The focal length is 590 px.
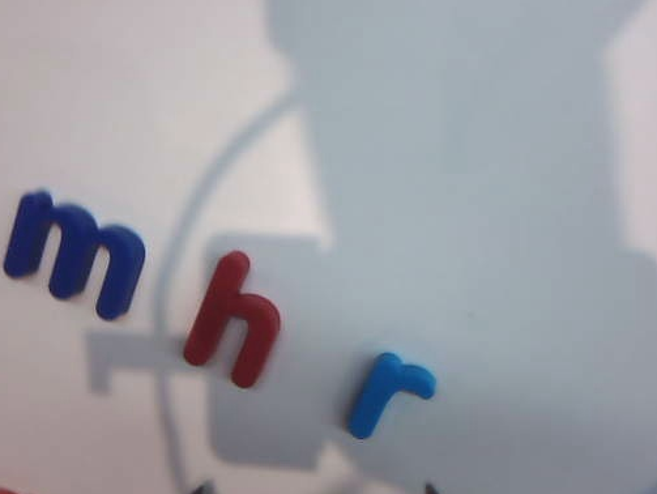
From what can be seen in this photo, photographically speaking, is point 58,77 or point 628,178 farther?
point 58,77

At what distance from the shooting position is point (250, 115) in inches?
5.82

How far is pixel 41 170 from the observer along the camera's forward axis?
0.530ft

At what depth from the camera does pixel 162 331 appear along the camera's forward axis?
0.164 metres

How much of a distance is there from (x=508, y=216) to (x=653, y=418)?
0.205 feet

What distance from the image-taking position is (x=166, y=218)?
0.516ft

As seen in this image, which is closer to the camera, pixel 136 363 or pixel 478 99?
pixel 478 99

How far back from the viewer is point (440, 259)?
145mm

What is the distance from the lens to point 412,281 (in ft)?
0.485

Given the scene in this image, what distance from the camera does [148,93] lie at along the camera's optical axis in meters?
0.152

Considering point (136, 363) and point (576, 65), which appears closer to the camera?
point (576, 65)

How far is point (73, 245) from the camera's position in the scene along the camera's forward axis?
0.158 meters

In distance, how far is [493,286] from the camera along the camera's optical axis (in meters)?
0.144

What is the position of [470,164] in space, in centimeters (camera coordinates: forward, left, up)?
(14.0, -3.4, 2.0)

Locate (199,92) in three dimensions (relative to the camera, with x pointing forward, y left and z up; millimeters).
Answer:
(149, 32, 38)

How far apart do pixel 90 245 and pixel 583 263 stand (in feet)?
0.407

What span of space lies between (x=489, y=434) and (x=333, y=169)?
0.079 m

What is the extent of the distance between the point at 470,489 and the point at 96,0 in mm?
156

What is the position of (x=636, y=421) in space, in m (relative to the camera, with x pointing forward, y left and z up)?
(0.143, -0.077, -0.043)

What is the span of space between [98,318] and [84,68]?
0.065 meters
